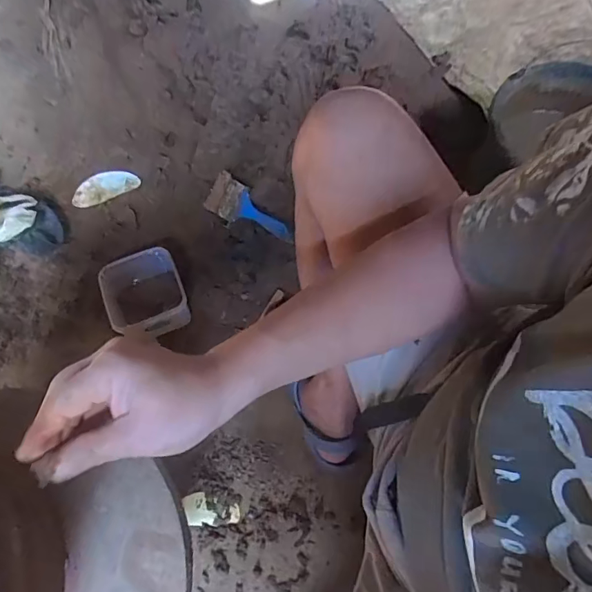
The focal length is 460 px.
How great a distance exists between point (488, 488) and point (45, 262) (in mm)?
845

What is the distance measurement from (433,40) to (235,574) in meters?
1.15

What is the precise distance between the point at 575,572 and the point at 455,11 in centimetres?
119.8

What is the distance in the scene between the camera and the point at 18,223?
782mm

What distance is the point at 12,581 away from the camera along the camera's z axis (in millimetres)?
269

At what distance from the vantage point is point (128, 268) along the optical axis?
2.623 feet

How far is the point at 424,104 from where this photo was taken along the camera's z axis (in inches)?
39.42

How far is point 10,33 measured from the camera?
107.2cm

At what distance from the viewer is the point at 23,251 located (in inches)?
33.34

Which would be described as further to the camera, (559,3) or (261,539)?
(559,3)

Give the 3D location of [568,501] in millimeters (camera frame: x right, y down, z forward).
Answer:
(139, 106, 244)

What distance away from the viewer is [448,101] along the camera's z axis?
3.316ft

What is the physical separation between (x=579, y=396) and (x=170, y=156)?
870mm

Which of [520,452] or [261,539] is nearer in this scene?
[520,452]

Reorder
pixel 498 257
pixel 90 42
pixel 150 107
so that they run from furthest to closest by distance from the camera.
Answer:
pixel 90 42
pixel 150 107
pixel 498 257

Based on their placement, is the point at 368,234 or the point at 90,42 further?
the point at 90,42

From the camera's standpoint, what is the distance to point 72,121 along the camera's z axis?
3.257 feet

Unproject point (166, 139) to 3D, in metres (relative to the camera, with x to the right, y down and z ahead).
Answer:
(-0.267, -0.321, 0.946)

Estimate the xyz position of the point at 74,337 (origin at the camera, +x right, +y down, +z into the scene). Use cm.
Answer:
(-40.1, 7.4, 80.0)

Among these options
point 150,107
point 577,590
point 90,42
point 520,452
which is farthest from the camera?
point 90,42

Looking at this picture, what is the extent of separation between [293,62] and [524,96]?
395mm

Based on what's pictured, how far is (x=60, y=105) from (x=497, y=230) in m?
1.03

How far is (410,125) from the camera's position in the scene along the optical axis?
0.50 meters
